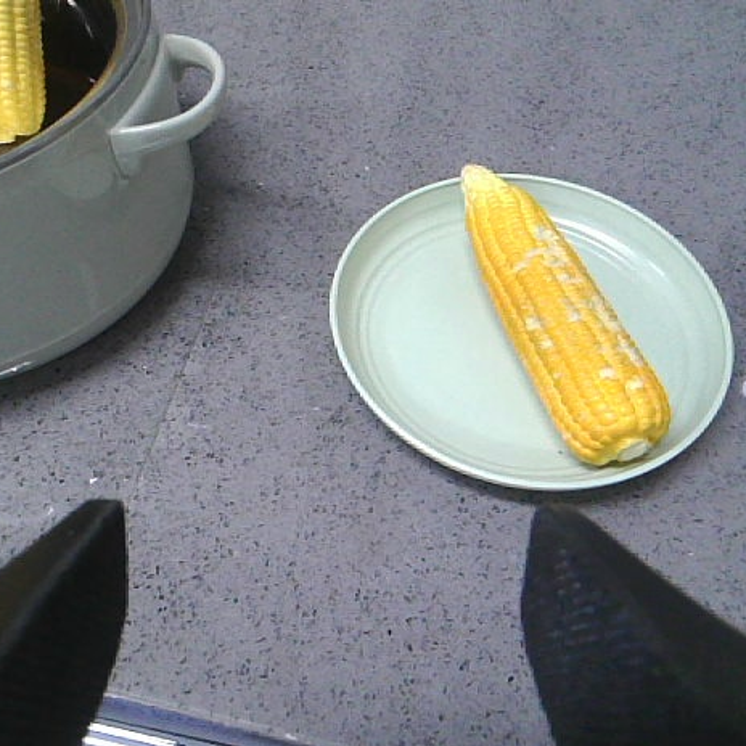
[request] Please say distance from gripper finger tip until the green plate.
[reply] 292 millimeters.
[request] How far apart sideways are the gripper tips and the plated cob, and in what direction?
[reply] 106 millimeters right.
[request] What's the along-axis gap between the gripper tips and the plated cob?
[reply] 244 millimeters.
